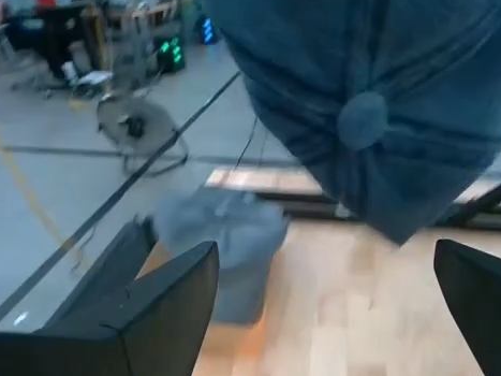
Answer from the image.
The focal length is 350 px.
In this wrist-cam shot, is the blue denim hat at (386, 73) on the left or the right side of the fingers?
right

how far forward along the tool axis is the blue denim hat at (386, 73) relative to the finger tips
1.3 centimetres

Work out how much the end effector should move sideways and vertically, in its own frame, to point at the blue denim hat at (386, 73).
1.9 centimetres to the right, 5.3 centimetres up

